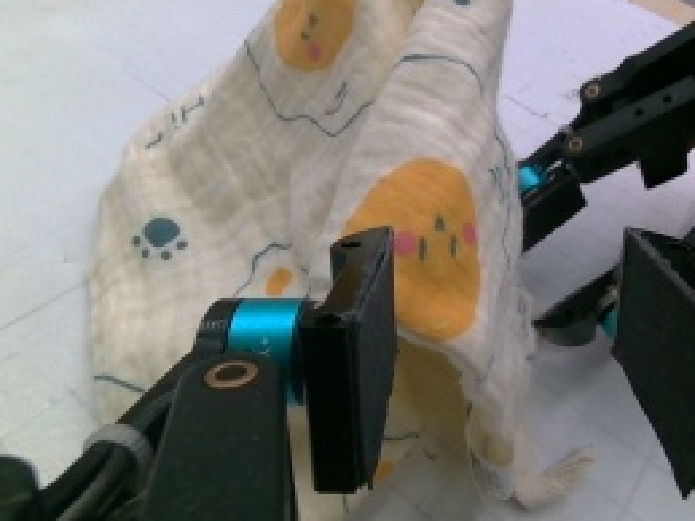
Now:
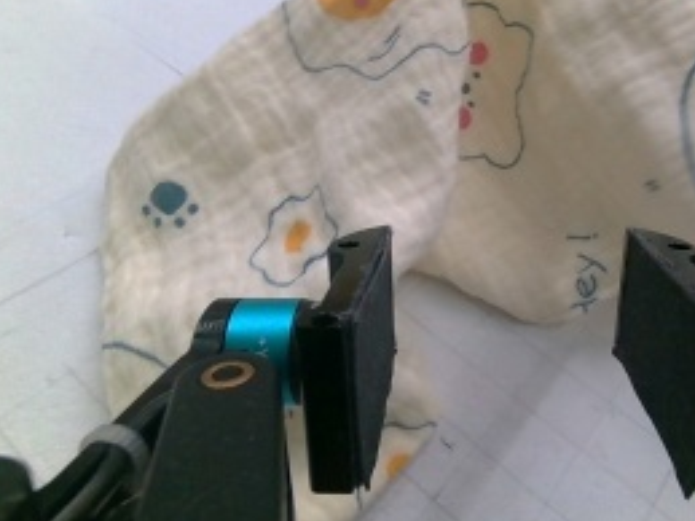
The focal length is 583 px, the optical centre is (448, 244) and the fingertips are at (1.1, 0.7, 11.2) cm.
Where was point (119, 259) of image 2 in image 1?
[105, 287]
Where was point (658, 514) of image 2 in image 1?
[630, 518]
